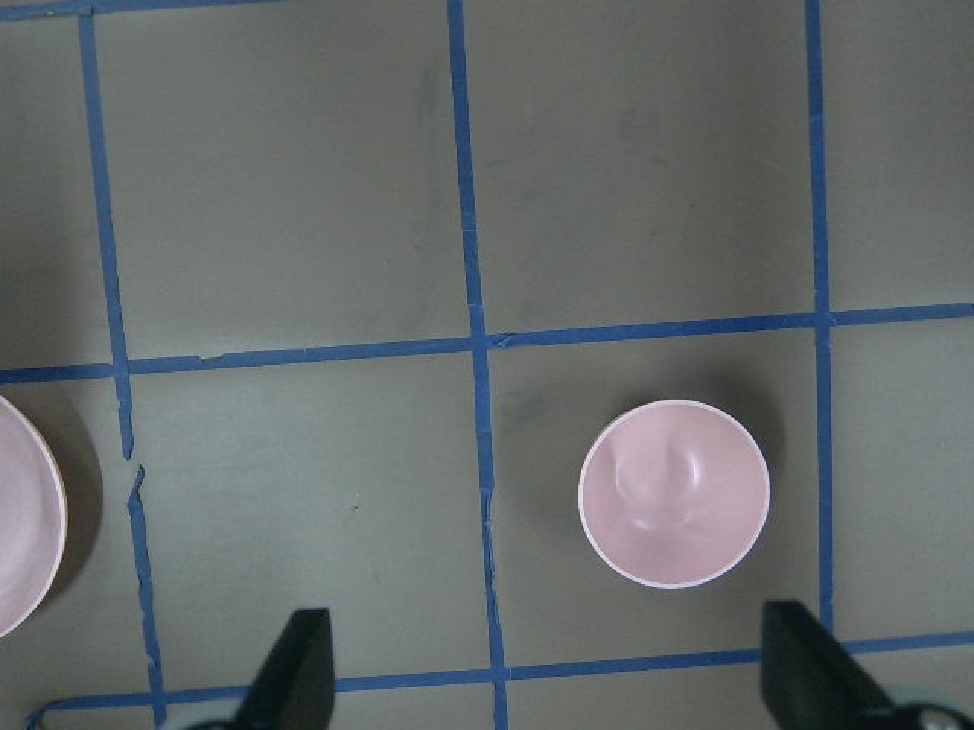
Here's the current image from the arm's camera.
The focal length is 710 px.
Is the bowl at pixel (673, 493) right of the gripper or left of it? right
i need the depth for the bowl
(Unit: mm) 480
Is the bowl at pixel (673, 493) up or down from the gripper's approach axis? down
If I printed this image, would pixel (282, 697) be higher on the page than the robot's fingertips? no
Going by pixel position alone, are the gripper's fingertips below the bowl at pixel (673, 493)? yes
